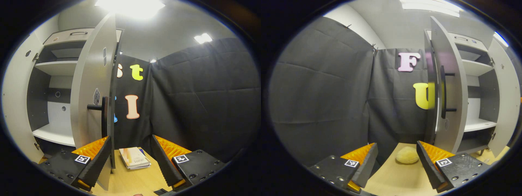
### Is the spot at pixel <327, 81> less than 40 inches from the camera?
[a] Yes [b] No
[a] Yes

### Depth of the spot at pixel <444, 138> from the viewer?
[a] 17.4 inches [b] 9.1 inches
[b] 9.1 inches

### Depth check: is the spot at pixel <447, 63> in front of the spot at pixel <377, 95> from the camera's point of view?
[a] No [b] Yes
[b] Yes

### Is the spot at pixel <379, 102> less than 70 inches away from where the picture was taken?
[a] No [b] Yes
[b] Yes

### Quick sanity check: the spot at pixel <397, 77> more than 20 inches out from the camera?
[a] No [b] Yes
[b] Yes

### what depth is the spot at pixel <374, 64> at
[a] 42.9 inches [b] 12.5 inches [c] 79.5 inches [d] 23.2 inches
[a] 42.9 inches

